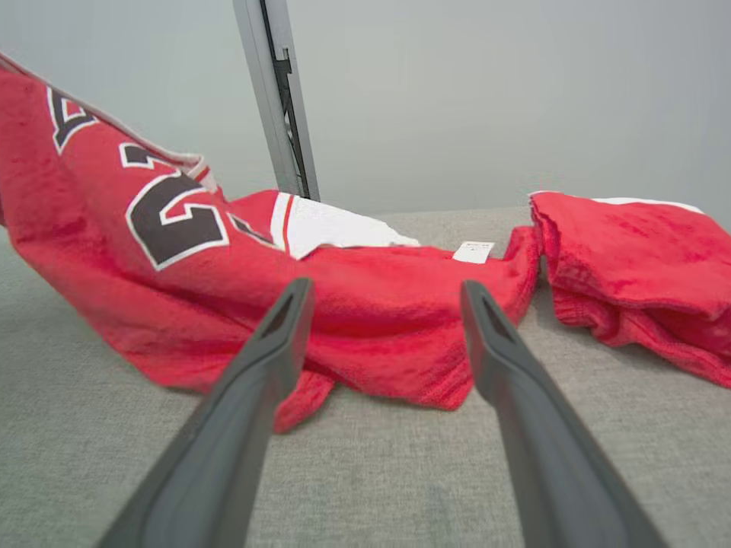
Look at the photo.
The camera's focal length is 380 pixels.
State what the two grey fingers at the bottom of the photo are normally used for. They are used to grip and pick up objects.
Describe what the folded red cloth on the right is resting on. The folded red cloth is resting on a grey, fabric-like surface.
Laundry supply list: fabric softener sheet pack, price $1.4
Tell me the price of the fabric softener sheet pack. $1.4
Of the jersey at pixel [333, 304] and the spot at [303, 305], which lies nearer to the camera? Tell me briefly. The spot at [303, 305] is the nearer one.
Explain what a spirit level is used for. A spirit level is used to check whether a surface is perfectly horizontal or vertical.
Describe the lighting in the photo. Bright and even
